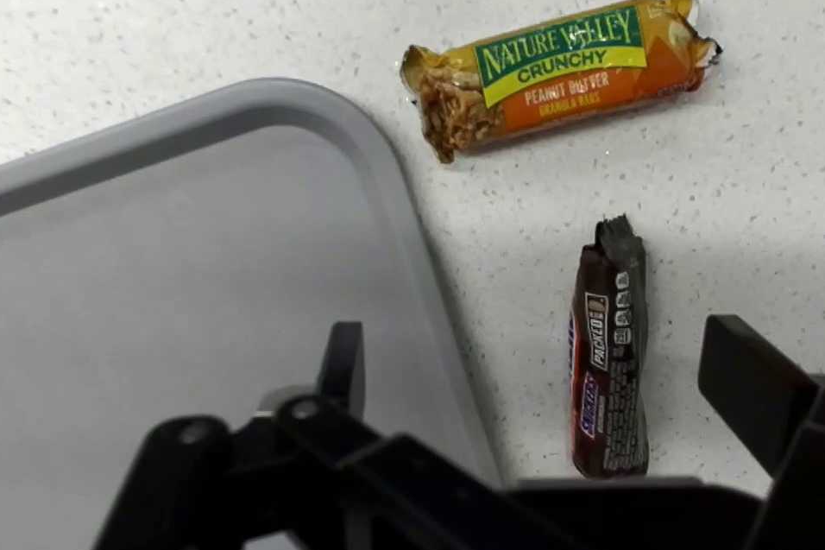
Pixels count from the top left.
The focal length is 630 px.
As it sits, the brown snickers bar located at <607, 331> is 3 cm tall.
